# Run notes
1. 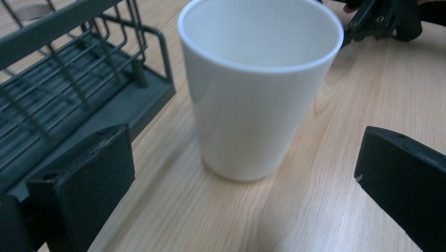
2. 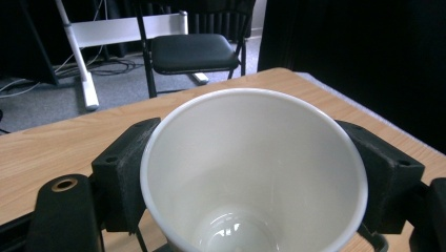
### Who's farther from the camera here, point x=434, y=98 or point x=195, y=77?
The more distant is point x=195, y=77.

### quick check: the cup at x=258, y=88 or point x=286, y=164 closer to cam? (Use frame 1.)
The cup at x=258, y=88.

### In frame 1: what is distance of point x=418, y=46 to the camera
It's about 27.2 cm away.

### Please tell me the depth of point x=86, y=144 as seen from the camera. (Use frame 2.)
It's 30.2 cm away.

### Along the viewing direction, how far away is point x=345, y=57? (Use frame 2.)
Around 106.6 cm.

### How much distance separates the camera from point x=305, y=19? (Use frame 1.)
The camera is 12.1 cm from point x=305, y=19.

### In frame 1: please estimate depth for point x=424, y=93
About 22.3 cm.

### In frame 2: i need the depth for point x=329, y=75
Somewhere near 116.2 cm.

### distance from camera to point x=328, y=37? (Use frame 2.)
Somewhere near 111.2 cm.

